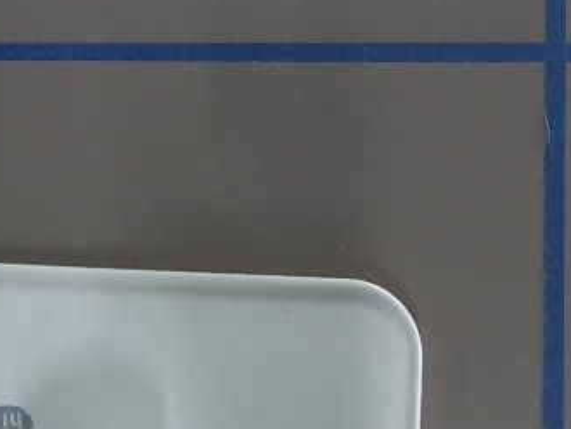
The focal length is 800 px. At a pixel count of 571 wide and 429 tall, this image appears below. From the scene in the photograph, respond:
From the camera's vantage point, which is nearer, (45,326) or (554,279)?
(554,279)

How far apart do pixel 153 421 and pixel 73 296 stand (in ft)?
0.24

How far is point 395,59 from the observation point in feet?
1.28

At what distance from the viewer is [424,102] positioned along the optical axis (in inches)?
15.31

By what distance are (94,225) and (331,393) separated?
145 mm

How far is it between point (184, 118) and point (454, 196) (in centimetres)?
14.1

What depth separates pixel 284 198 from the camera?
0.40 meters

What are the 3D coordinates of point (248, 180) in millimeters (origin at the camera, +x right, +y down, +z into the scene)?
(-19, -17, 401)

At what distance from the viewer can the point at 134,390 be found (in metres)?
0.40

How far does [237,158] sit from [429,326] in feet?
0.41

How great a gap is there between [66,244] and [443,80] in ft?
0.68

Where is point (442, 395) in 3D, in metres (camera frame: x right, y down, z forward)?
(0.074, 0.085, 0.386)

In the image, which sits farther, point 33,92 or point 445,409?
point 33,92

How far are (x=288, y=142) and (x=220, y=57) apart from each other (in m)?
0.06

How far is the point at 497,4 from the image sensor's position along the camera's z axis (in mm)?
384

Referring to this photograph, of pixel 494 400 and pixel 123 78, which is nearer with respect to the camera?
pixel 494 400

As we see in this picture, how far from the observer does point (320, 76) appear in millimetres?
396

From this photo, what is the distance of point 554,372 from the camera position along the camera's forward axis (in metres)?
0.38

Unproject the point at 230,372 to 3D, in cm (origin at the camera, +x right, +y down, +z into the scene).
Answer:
(-2.6, 7.6, 39.8)

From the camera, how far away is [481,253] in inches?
15.15

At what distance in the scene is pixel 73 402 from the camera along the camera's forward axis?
1.340 ft
